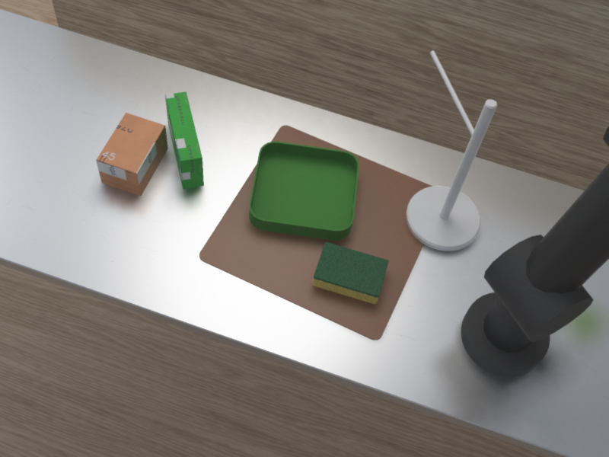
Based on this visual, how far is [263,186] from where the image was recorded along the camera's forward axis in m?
1.426

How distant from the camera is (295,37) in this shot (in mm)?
1783

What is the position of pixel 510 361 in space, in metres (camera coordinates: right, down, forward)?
(0.330, 0.213, 1.248)

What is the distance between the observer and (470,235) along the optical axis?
1392 mm

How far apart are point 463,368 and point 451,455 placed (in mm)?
652

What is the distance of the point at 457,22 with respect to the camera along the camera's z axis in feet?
5.249

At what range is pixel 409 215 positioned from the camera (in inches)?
55.31

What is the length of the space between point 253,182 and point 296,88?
0.559m

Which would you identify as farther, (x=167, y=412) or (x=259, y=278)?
(x=167, y=412)

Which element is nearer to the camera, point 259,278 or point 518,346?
point 518,346

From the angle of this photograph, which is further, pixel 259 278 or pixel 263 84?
pixel 263 84

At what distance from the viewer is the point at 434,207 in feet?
4.652

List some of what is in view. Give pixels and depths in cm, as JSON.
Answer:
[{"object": "tray", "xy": [304, 190], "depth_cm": 142.9}, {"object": "box", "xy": [184, 140], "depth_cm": 136.9}]

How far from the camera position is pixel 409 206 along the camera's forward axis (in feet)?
4.641

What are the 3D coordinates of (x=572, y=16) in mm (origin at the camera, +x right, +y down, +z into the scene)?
(516, -408, 1498)

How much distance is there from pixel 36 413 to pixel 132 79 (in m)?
0.827

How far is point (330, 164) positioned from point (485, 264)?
33.9cm

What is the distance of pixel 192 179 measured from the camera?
1399 millimetres
